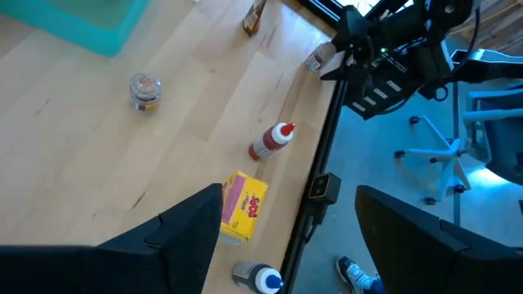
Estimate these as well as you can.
How wide does the red bottle seen at [276, 137] measure?
Answer:
1.2 in
Which has more distance from the camera: the red bottle seen at [276, 137] or the blue-capped bottle seen at [257, 276]?
Answer:
the red bottle
Checking: how far is the yellow cereal carton from my camera right now?
Answer:
11.4 in
